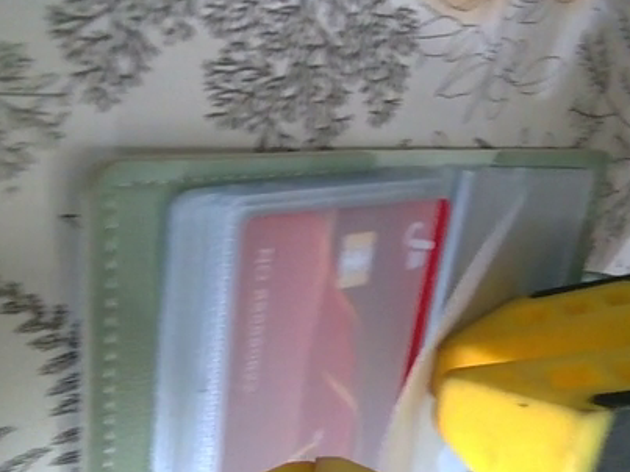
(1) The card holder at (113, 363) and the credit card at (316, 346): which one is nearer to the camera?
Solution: Looks like the card holder.
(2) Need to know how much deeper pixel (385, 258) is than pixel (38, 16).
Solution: About 47 mm further away.
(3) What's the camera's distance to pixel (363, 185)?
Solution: 118 mm from the camera.
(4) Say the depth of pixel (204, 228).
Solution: Estimated at 99 mm.
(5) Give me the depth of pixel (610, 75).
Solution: 181 mm.
